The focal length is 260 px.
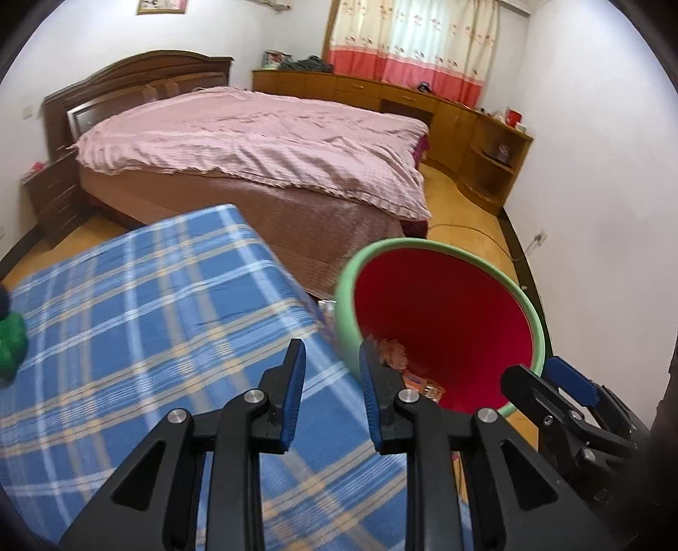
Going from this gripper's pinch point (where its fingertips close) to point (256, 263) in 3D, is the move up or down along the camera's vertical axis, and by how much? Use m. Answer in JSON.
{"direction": "up", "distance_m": 0.054}

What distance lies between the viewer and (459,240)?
1516 mm

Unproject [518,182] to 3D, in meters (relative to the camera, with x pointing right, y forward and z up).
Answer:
(1.467, 1.615, 0.787)

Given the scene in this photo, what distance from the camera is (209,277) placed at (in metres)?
0.262

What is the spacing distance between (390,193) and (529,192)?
5.011 feet

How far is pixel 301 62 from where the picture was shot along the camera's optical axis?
2237mm

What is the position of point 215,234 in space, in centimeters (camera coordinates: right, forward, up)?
(-15.9, 31.4, 6.1)

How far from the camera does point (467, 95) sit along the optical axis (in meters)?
2.103

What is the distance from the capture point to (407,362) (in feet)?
1.471

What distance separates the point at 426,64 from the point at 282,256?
2.933m

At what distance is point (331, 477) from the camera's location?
0.477ft

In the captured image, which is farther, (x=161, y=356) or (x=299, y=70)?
(x=299, y=70)

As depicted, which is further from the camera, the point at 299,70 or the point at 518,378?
the point at 299,70

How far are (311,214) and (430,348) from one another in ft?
1.444

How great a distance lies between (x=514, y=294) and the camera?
0.279 meters

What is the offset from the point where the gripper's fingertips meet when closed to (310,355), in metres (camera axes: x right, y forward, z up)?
(-0.021, 0.084, -0.029)

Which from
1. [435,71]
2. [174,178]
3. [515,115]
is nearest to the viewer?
[174,178]

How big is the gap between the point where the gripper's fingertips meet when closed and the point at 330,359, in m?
0.091

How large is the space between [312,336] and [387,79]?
10.461ft

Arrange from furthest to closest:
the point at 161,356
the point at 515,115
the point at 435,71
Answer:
the point at 435,71
the point at 515,115
the point at 161,356

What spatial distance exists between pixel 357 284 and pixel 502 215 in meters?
2.147

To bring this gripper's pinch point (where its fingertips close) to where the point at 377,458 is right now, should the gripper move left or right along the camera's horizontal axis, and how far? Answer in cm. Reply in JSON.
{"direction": "right", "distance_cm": 3.1}

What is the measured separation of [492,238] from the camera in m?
1.623

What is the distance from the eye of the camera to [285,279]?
289 mm

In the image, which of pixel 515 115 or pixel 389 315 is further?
pixel 515 115

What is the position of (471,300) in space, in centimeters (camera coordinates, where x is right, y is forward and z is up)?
(19.6, 34.0, -2.9)

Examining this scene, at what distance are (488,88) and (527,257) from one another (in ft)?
7.190
